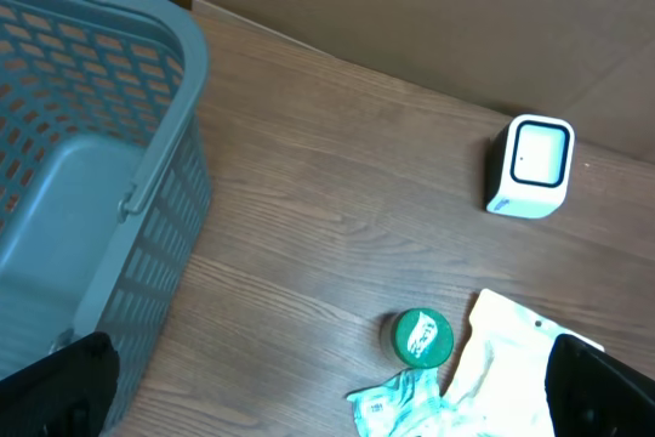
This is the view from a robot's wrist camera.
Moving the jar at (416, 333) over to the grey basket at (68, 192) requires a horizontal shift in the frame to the left.
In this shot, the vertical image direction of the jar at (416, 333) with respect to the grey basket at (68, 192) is down.
